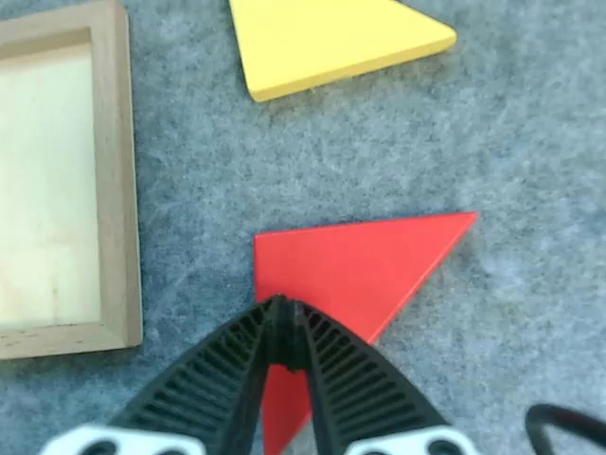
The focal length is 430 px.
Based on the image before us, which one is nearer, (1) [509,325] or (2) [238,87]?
(1) [509,325]

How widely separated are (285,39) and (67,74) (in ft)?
0.27

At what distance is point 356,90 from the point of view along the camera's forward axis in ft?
0.48

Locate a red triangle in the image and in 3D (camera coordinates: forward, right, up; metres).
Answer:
(360, 266), at (0.125, 0.013, -0.011)

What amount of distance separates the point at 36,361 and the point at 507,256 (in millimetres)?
161

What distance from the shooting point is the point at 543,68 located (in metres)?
0.14

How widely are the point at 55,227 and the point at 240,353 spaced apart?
0.09 metres

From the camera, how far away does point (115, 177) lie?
0.470 ft

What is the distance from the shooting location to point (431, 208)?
0.454 feet

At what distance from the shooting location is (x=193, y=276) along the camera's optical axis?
145 millimetres

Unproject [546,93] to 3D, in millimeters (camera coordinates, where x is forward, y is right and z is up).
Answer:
(139, 75, 44)

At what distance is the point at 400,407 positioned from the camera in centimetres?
8.5

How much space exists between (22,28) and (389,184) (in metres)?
0.15

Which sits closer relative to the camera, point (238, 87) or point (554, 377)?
point (554, 377)

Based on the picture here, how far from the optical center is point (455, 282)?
0.442 ft

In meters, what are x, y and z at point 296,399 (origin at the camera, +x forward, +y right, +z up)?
(0.124, -0.005, -0.050)

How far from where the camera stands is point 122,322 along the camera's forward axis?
0.447 feet
